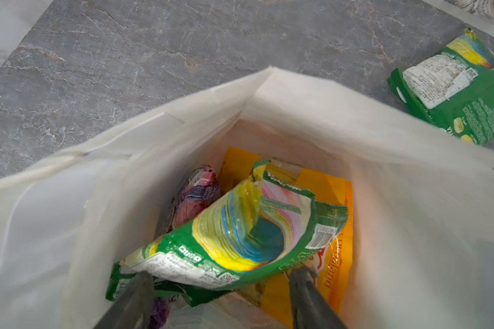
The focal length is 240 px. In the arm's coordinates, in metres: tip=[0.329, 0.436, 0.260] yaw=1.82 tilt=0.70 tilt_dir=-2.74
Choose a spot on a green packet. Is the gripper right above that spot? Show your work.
Green packet: at (462, 91)
Spot straight below the gripper: (225, 260)
Error right in the image ≈ 0.280 m
Error up in the image ≈ 0.154 m
Image right, in the arm's axes = (cos(yaw), sin(yaw)) = (cos(1.82), sin(1.82)) = (-0.247, 0.969)
Image up, in the arm's axes = (-sin(yaw), cos(yaw)) = (-0.969, -0.247)
Move = error right · image right + error up · image up = 0.280 · (-0.247, 0.969) + 0.154 · (-0.969, -0.247) = (-0.218, 0.233) m
Goal = tip + move = (0.329, 0.436) + (-0.218, 0.233) = (0.111, 0.669) m
Length of the move = √((-0.218)² + 0.233²) = 0.319 m
Lined up (within 0.02 m)? 0.319 ≥ 0.02, so no
